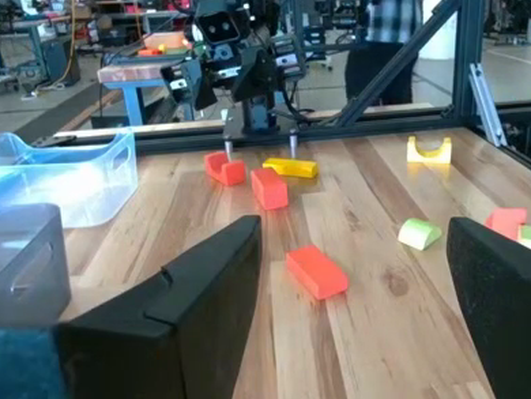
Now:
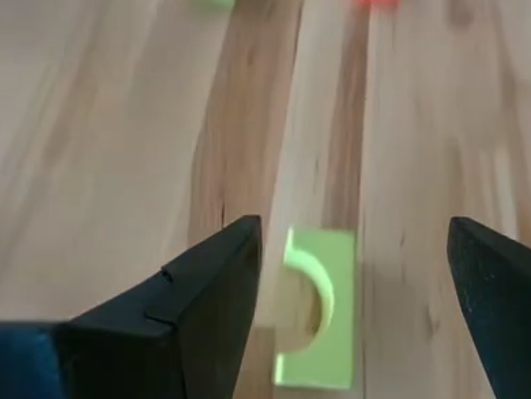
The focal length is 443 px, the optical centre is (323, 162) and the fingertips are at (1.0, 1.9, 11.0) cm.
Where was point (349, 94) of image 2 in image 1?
[327, 373]
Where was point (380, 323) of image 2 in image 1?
out of view
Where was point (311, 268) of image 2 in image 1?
out of view
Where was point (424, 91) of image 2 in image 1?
[389, 352]
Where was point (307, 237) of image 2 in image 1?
out of view
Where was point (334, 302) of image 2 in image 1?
out of view
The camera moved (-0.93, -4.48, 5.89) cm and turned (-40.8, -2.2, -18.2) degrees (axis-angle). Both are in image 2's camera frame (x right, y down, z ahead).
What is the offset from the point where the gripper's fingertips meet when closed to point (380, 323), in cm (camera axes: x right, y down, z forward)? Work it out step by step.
Match in image 1: out of view, so can't triangulate
Estimated depth ≈ 20.1 cm
Right of the camera = (x − centre x) × depth / focal length = (380 − 323) × 20.1 / 443 = 2.6 cm
Down from the camera = (y − centre y) × depth / focal length = (323 − 162) × 20.1 / 443 = 7.3 cm
From the fingertips = (right, down, depth) − fingertips = (2.6, 7.3, 20.1) − (1.0, 1.9, 11.0) = (1.6, 5.4, 9.1) cm
If I closed now, would that point be between the fingertips? no
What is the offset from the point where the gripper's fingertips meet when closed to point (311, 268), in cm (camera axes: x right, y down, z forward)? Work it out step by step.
Match in image 1: out of view, so can't triangulate
Estimated depth ≈ 19.4 cm
Right of the camera = (x − centre x) × depth / focal length = (311 − 323) × 19.4 / 443 = -0.5 cm
Down from the camera = (y − centre y) × depth / focal length = (268 − 162) × 19.4 / 443 = 4.6 cm
From the fingertips = (right, down, depth) − fingertips = (-0.5, 4.6, 19.4) − (1.0, 1.9, 11.0) = (-1.5, 2.7, 8.4) cm
If I closed now, would that point be between the fingertips? no
